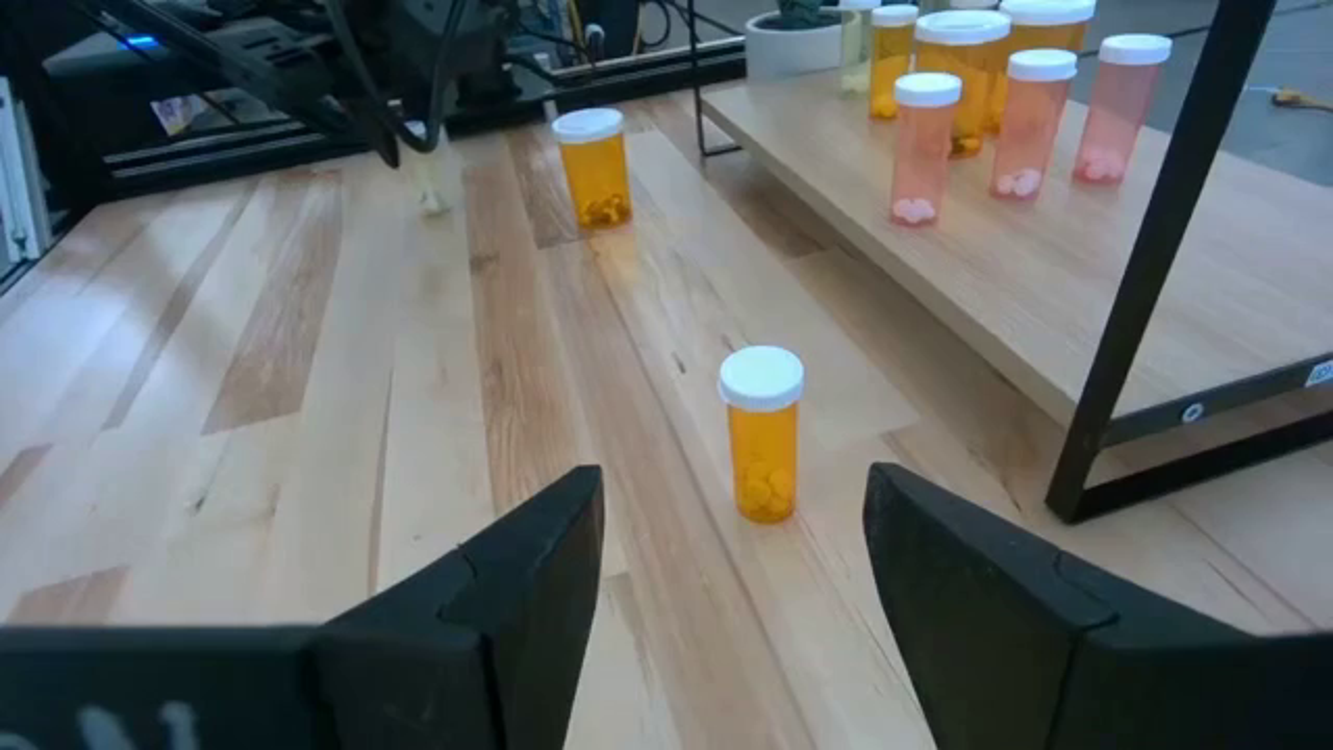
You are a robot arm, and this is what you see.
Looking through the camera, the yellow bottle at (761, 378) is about eight inches away.
